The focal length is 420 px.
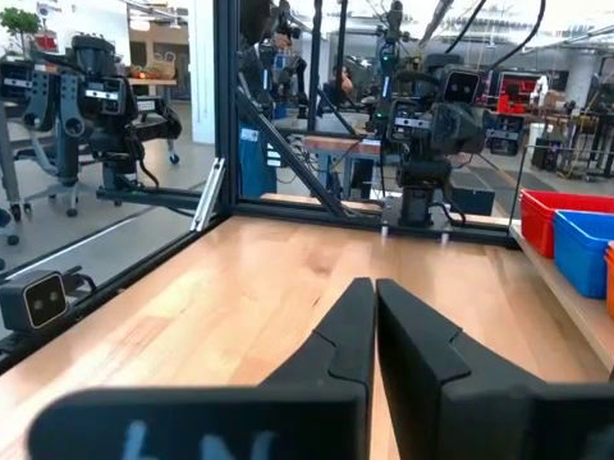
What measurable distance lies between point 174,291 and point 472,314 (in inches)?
14.56

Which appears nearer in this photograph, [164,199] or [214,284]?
[214,284]

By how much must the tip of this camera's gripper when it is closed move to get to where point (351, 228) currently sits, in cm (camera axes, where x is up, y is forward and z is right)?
(2.2, 67.8, 6.6)

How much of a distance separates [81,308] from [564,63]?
5724 mm

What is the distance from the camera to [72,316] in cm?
46.8

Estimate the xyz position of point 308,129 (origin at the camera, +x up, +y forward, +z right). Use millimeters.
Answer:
(637, 2638, 17)

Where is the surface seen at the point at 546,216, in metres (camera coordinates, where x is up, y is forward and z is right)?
(0.019, 0.555, 0.337)

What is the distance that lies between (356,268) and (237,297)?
0.600 ft

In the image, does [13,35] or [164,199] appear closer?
[164,199]

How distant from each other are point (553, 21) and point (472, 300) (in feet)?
17.637

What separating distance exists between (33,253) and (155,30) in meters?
3.186

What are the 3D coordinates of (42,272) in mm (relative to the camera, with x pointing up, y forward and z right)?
(-44, 440, -267)

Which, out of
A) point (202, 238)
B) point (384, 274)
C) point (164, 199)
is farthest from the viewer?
point (164, 199)

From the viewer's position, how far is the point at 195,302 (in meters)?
0.506

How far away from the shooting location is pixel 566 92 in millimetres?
4726

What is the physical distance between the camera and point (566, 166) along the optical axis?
15.169 ft

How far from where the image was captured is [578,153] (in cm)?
457.3

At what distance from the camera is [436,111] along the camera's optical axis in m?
0.645

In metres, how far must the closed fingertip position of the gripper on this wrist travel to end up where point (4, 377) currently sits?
0.406

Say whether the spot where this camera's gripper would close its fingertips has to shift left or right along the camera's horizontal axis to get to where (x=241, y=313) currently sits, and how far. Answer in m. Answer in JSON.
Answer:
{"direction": "left", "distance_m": 0.094}

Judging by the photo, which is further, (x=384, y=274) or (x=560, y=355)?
(x=384, y=274)

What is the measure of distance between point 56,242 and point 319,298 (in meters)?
2.663

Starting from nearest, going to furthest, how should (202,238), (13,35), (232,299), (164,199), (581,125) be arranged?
(232,299)
(202,238)
(164,199)
(13,35)
(581,125)

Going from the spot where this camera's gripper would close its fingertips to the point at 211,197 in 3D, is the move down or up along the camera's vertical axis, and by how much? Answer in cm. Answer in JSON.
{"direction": "up", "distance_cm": 7.9}

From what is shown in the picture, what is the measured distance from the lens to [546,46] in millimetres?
4629

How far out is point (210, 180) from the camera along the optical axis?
0.807 meters

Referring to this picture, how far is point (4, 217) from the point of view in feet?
8.944
